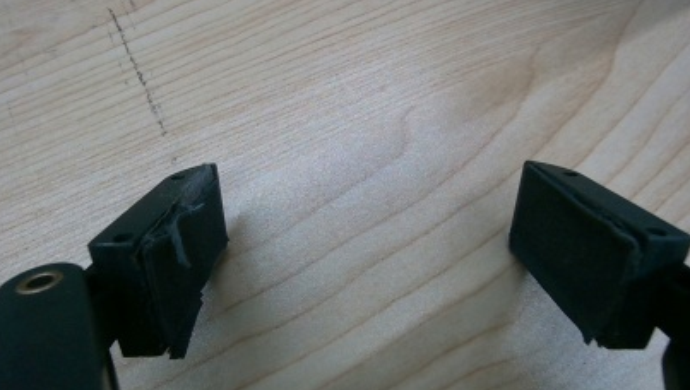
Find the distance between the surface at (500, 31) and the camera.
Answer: 14.2 cm
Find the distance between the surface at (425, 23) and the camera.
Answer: 14.4 cm
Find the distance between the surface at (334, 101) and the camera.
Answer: 12.8 cm
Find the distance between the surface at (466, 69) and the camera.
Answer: 13.4 cm
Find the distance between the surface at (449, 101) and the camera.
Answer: 12.8 cm
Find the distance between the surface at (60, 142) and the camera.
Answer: 12.2 cm
